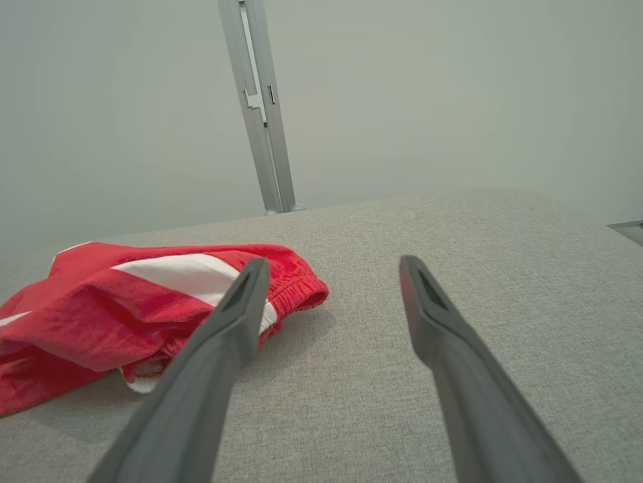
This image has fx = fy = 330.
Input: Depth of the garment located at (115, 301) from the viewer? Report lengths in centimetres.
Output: 17.9
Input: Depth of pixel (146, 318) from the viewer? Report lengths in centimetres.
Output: 18.8
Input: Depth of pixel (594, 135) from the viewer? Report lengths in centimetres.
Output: 73.3
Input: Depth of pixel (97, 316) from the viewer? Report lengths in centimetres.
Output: 17.6
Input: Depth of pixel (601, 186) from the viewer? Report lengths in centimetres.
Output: 80.1
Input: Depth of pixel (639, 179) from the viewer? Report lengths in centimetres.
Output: 79.6
